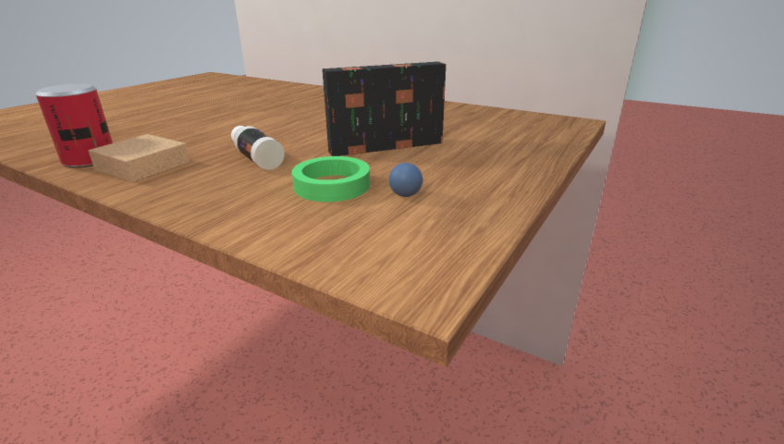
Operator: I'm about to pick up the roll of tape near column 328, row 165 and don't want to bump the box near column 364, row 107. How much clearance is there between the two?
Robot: 7 cm
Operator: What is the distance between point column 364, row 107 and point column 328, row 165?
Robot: 12 cm
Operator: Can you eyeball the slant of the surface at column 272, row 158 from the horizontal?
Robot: 90°
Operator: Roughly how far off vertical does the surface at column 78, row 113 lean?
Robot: 0°
